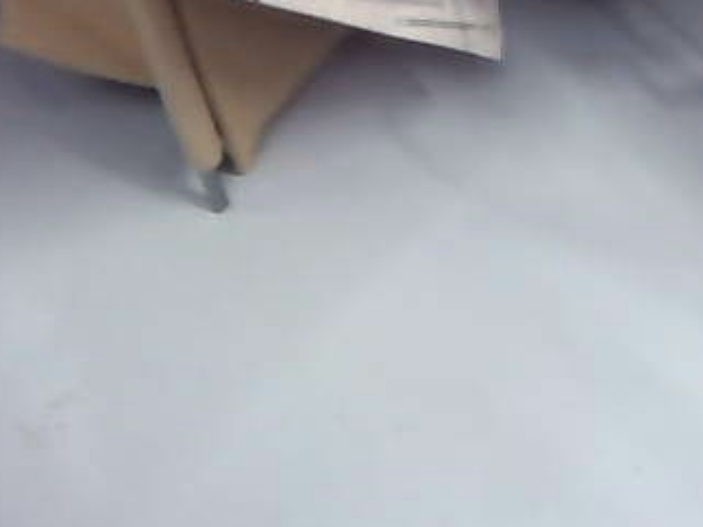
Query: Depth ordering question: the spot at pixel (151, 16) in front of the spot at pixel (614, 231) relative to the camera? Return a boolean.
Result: True
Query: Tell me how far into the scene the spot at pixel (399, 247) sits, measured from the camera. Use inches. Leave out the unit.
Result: 11.6
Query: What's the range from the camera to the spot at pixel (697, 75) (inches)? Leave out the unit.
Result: 14.4
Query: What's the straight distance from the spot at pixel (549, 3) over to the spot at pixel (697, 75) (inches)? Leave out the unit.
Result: 2.5
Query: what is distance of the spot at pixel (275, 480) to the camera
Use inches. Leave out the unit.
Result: 9.7
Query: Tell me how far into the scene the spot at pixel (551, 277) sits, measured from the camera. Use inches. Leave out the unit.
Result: 11.8
